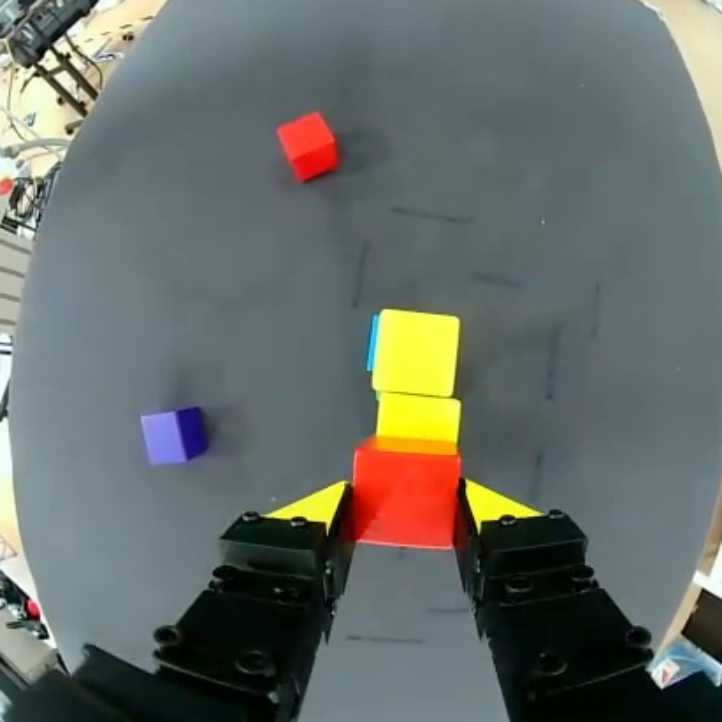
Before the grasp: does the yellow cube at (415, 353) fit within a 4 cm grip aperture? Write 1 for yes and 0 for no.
1
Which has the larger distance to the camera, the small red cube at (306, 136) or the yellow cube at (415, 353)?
Looks like the small red cube.
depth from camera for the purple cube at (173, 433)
The camera is 17.7 cm from the purple cube at (173, 433).
